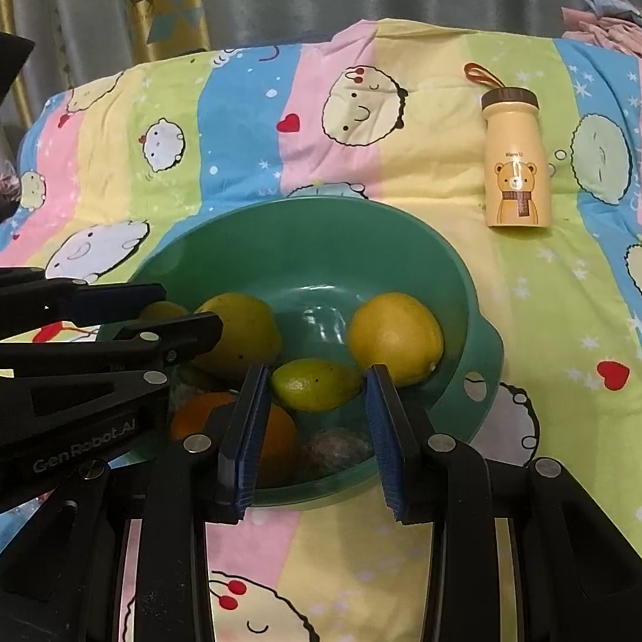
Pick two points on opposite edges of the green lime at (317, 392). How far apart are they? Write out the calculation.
Physical span: about 1.8 cm
Edge pixels: (317, 358), (317, 413)
Span in pixels = 413 - 358 = 55 px
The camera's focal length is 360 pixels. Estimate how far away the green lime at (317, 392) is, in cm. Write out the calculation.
Depth = focal length * physical span / span in pixels = 360 * 1.8 / 55 = 11.8 cm
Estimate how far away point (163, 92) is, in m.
0.424
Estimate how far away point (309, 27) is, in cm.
68.0
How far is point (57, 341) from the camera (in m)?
0.285
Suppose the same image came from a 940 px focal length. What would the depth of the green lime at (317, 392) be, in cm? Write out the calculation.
Depth = focal length * physical span / span in pixels = 940 * 1.8 / 55 = 30.8 cm
